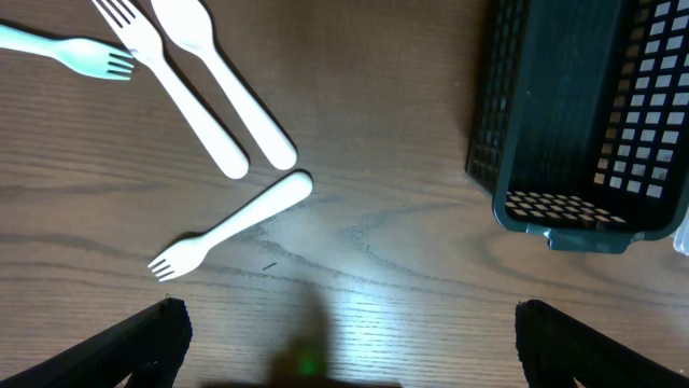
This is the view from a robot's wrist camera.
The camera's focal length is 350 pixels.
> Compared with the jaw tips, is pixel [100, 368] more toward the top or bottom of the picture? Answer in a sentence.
Pixel [100, 368] is closer to the bottom edge than the jaw tips.
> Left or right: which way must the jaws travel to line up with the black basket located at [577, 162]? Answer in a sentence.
The lateral correction needed for the black basket located at [577, 162] is to the right.
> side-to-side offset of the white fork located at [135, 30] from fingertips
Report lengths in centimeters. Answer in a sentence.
Centering the tool tip on the white fork located at [135, 30] calls for a sideways translation of 15.7 cm to the left.
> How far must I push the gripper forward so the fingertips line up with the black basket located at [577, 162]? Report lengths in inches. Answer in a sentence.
Looking down the gripper's axis, the fingertips are behind the black basket located at [577, 162] by 8.2 in.
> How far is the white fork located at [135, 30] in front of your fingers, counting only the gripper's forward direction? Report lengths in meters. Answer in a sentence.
Looking down the gripper's axis, the fingertips are behind the white fork located at [135, 30] by 0.213 m.
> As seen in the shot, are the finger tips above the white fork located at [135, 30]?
No.
